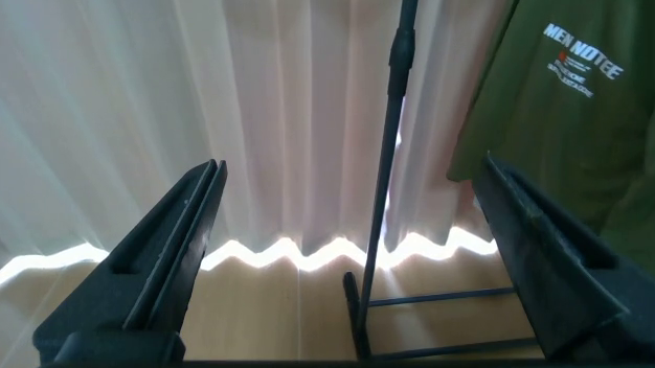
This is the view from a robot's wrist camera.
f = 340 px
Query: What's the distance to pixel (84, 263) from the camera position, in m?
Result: 1.141 meters
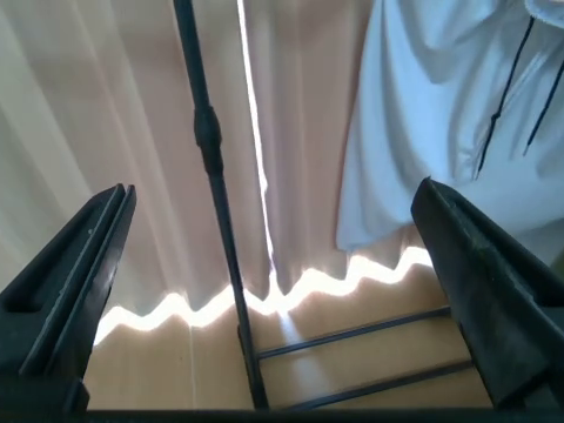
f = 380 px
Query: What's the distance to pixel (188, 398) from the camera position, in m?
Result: 1.002 meters
